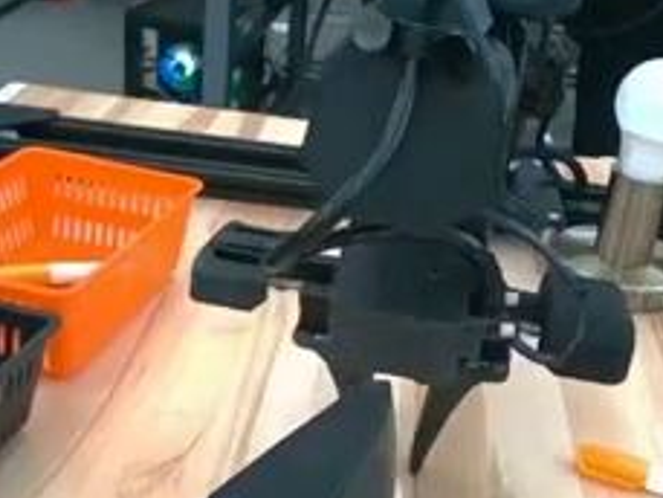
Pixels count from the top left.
(1) Report the depth value at the surface at 47,56. Reply in plain English.
Solution: Estimated at 144.3 inches.
(2) Taking depth into account, what's the distance between the surface at 117,125 and the surface at 661,438? Reply in plain English.
Solution: About 18.9 inches apart.
(3) Which object, the surface at 41,76 or the surface at 661,438, has more distance to the camera? Reply in plain English.
Solution: The surface at 41,76, it's more distant.
(4) Is the surface at 238,244 less than 6.6 inches out from the lens? Reply YES or NO.
Solution: NO
(5) How do the surface at 597,230 and the surface at 178,412 compare, which is closer to the camera? Reply in plain English.
Solution: Pretty sure it's the surface at 178,412.
(6) If you stretched a string from the surface at 178,412 straight to the surface at 47,56, how long would it be? Reply in plain English.
Solution: 135.3 inches
(7) Estimate the camera's range to the surface at 117,125. Reply in plain English.
Solution: I'd say 29.6 inches.
